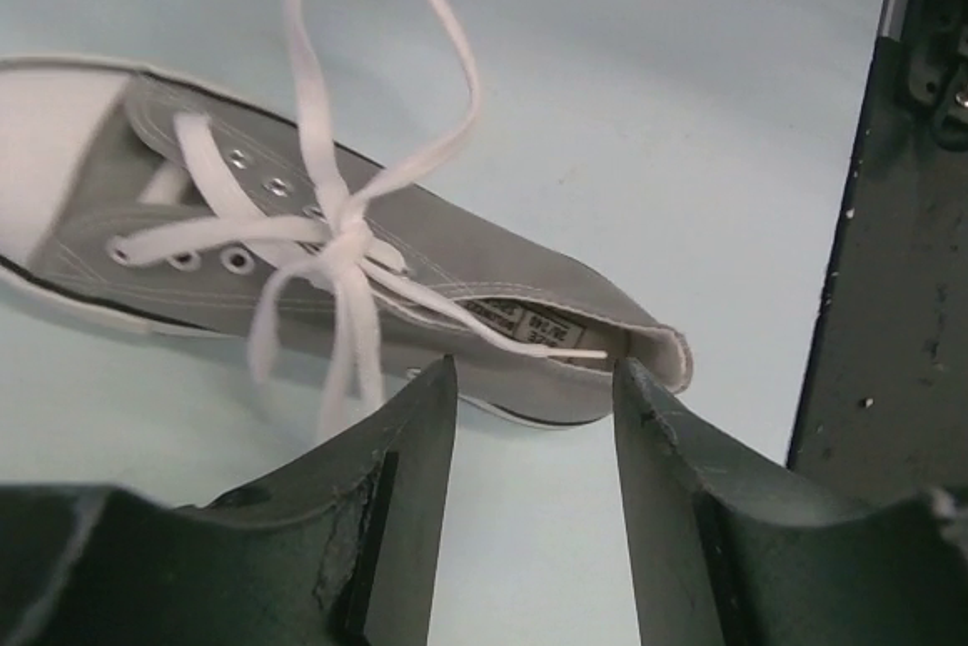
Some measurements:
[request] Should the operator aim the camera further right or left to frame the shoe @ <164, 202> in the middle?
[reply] left
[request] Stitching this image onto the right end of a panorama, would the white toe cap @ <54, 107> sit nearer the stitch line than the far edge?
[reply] yes
